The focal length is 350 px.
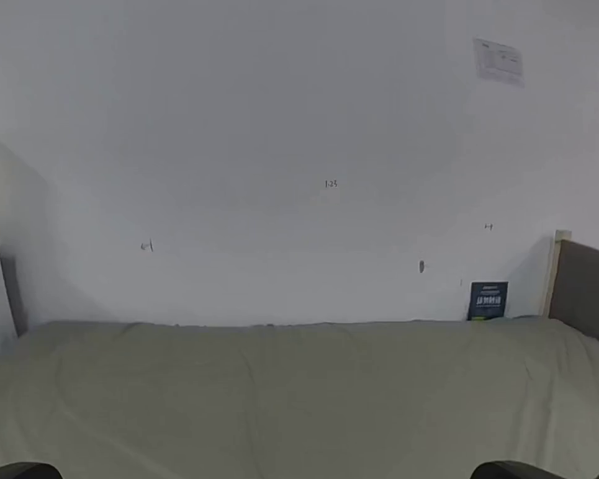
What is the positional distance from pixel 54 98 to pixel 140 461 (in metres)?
1.279

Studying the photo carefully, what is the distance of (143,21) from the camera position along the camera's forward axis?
105.0 centimetres

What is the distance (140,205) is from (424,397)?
3.468 feet

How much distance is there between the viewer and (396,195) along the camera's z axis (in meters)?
1.197

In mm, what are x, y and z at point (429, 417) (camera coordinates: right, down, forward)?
(278, 359, 639)

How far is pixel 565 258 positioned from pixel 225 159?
1301mm

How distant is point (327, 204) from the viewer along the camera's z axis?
118.7 cm

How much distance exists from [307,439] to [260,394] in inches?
7.13

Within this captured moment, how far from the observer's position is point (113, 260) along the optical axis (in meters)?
1.169

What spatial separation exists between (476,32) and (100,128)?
1.426m

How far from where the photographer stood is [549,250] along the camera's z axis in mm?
1255

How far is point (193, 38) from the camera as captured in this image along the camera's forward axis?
1077mm

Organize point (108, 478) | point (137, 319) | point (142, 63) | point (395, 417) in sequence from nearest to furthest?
1. point (108, 478)
2. point (395, 417)
3. point (142, 63)
4. point (137, 319)

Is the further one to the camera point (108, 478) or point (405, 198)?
point (405, 198)

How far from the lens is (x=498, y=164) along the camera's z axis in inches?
47.19

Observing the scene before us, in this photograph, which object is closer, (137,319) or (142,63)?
(142,63)

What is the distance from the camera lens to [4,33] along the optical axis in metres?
0.990

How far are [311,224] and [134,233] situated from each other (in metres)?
0.621

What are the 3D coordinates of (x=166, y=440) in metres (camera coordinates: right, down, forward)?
(-0.243, 0.366, 0.543)

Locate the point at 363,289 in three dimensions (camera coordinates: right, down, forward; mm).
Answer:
(229, 174, 1236)

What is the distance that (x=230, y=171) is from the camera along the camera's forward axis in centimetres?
115.2

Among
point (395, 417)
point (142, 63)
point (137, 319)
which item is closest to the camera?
point (395, 417)

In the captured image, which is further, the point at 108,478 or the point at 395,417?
the point at 395,417
